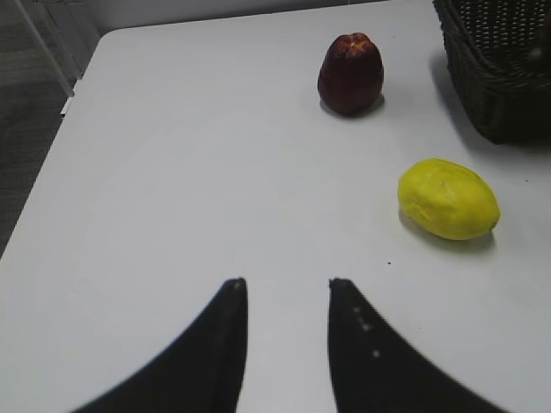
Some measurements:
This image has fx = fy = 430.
For this photo, is the point at column 275, row 281 or the point at column 21, row 69 closer to the camera? Tell me briefly.
=> The closer one is the point at column 275, row 281.
Checking: how far is the point at column 179, row 128 from my camera right now? Tell me briefly.
=> It's about 480 millimetres away.
Give me the range from the camera to the lemon at column 449, row 198. Tell me briefly.
=> It's about 329 millimetres away.
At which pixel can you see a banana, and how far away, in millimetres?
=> I don't see a banana.
